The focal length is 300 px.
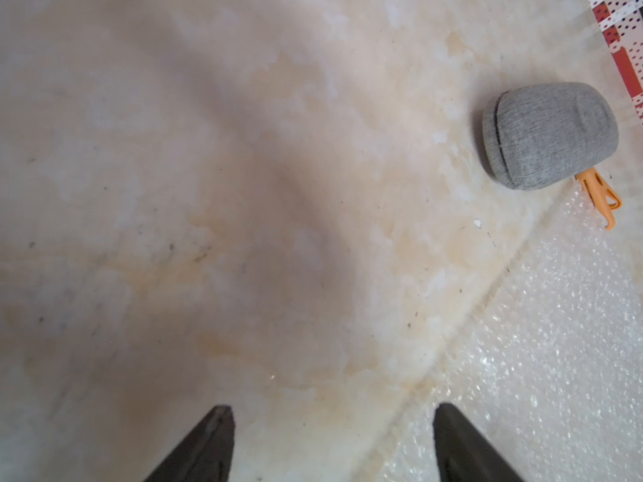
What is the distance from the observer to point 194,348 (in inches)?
4.26

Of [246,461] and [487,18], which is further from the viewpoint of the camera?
[487,18]

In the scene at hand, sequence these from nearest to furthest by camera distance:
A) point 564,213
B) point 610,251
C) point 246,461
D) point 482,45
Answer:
point 246,461 < point 482,45 < point 564,213 < point 610,251

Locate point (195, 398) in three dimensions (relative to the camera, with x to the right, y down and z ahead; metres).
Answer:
(-0.044, 0.052, 0.106)

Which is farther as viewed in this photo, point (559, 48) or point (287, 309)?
point (559, 48)

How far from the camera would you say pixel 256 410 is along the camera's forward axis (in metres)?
0.116

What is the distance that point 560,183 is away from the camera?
0.253m

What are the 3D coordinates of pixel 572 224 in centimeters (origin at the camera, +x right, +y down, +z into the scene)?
(21.7, -1.3, 25.5)

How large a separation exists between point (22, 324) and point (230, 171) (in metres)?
0.077

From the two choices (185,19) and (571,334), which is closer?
(185,19)

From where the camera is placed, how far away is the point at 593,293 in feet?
0.861

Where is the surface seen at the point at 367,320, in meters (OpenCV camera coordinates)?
(0.022, 0.036, 0.145)

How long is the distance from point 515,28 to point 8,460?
1.191 ft

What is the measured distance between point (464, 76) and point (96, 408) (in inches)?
9.82

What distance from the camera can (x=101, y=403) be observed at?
9.4 cm

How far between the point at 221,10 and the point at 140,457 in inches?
6.22

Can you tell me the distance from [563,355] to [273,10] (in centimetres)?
28.9

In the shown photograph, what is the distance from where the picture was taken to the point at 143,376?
100mm

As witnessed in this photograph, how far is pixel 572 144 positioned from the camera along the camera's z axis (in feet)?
0.622

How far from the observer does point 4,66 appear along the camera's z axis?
0.094 m

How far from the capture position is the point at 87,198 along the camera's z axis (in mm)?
99

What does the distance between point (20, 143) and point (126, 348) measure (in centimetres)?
6.6

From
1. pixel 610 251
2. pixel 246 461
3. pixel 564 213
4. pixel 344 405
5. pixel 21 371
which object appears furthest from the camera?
pixel 610 251
